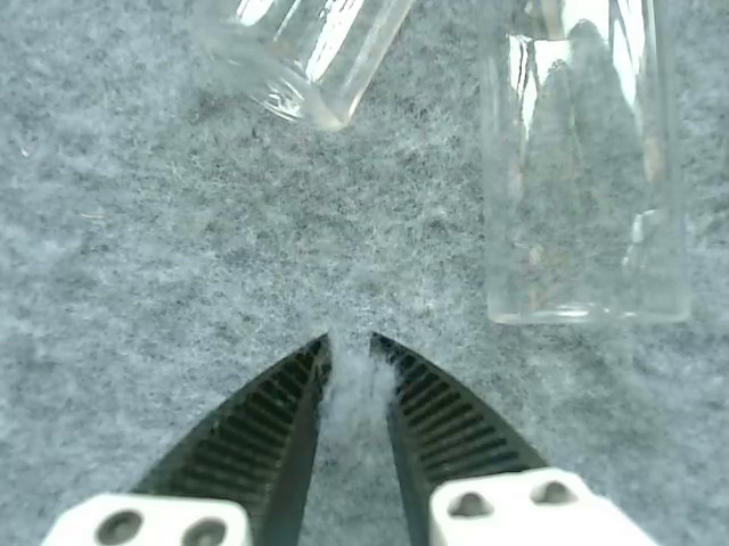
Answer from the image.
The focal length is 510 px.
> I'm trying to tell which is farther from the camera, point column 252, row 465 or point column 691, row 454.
point column 691, row 454
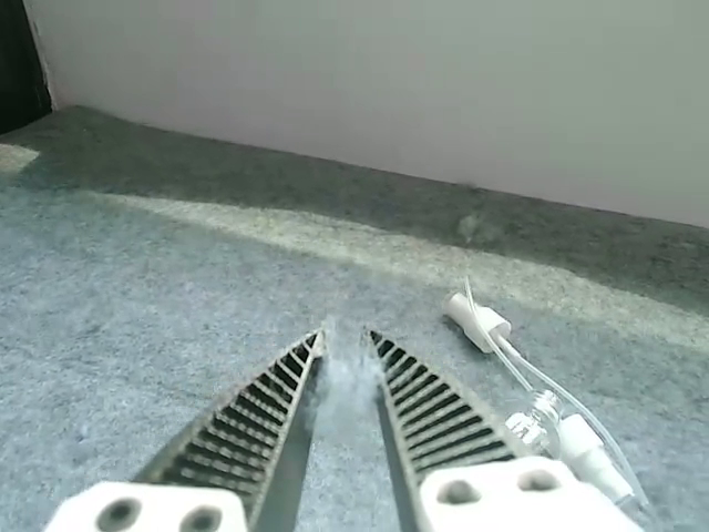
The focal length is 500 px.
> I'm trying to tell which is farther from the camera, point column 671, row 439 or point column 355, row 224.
point column 355, row 224
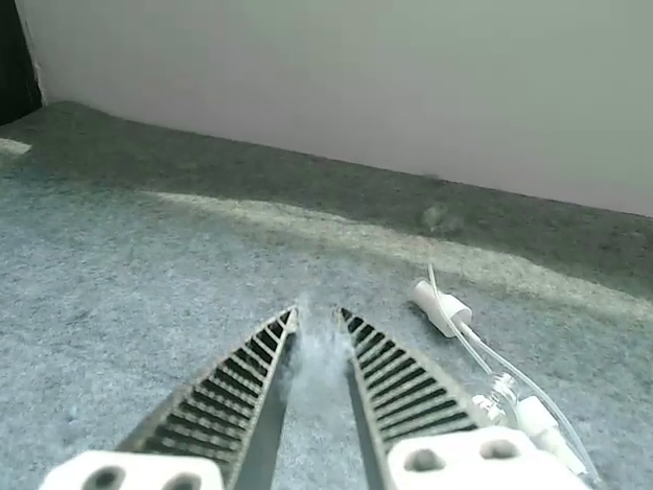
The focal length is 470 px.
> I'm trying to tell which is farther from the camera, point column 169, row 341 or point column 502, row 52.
point column 502, row 52
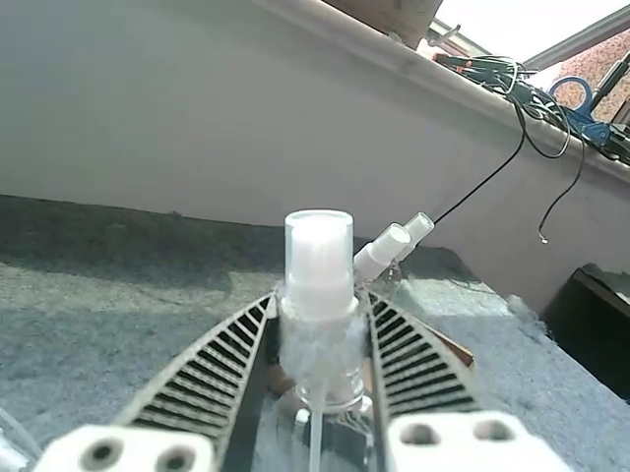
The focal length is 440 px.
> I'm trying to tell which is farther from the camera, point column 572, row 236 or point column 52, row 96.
point column 572, row 236
